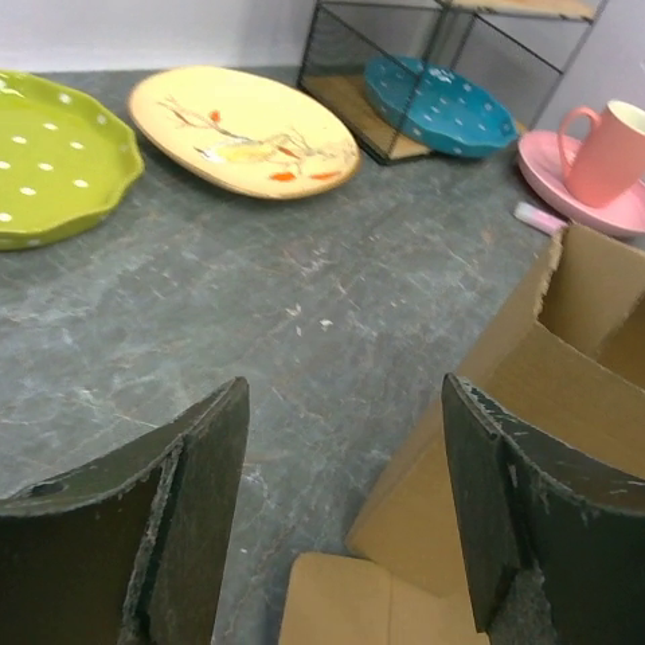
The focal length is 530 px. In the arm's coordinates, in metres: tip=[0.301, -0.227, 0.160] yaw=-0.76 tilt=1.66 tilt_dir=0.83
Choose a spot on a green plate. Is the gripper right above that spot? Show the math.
Green plate: pixel (23, 160)
Where the gripper would land: (256, 575)
Error right in the picture ≈ -0.202 m
Error up in the picture ≈ 0.253 m
Picture right, in the arm's axes = (cos(yaw), sin(yaw)) = (cos(-0.76), sin(-0.76)) = (0.725, -0.689)
Picture up, in the arm's axes = (-sin(yaw), cos(yaw)) = (0.689, 0.725)
Move = error right * picture right + error up * picture up = -0.202 * (0.725, -0.689) + 0.253 * (0.689, 0.725) = (0.028, 0.323) m
New position = tip + move = (0.301, -0.227) + (0.028, 0.323) = (0.329, 0.096) m
Length of the move = sqrt(0.028^2 + 0.323^2) = 0.324 m
Lined up (within 0.02 m)? 0.324 >= 0.02, so no
